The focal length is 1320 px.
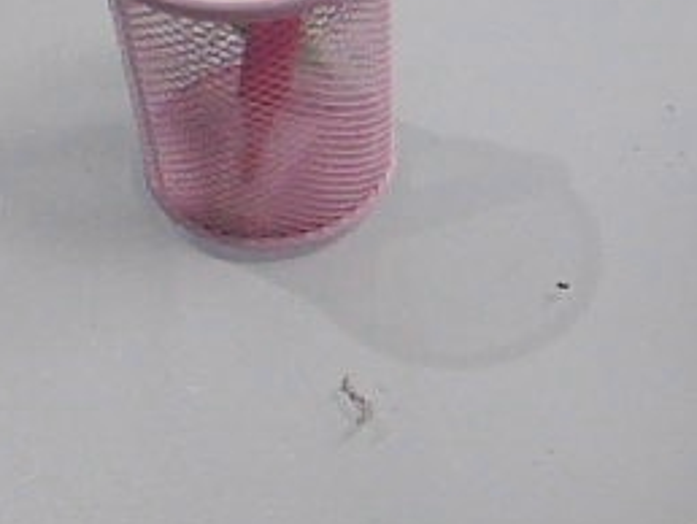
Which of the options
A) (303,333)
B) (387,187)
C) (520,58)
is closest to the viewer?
(303,333)

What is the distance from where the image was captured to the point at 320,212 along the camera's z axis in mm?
409

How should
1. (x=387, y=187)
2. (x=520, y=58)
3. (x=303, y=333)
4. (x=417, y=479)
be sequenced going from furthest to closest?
(x=520, y=58) → (x=387, y=187) → (x=303, y=333) → (x=417, y=479)

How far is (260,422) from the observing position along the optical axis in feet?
1.24

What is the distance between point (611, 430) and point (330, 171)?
11.3cm

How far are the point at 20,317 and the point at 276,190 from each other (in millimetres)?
85

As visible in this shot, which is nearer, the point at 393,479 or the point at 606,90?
the point at 393,479

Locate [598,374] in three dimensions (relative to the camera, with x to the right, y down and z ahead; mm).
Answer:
(73, 33, 384)

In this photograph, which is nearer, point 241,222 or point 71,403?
point 71,403

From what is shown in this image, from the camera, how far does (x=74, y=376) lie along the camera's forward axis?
0.39 meters

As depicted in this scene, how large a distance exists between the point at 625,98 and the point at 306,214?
0.12 metres

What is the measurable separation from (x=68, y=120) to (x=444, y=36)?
0.13m

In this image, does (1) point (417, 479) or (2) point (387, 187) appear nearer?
(1) point (417, 479)

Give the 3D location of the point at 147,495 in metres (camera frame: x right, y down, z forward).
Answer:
(-0.055, 0.064, 0.363)

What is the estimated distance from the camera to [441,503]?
358 mm

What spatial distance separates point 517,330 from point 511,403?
0.03m

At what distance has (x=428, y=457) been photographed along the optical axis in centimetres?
36.7

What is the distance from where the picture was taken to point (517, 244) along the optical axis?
415 mm

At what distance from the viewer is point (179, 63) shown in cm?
36.3

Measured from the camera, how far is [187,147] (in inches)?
15.38

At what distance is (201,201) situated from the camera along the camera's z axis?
1.339 feet

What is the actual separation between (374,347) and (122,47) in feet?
0.36

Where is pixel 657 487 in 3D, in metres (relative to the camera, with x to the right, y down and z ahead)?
(0.086, 0.062, 0.359)
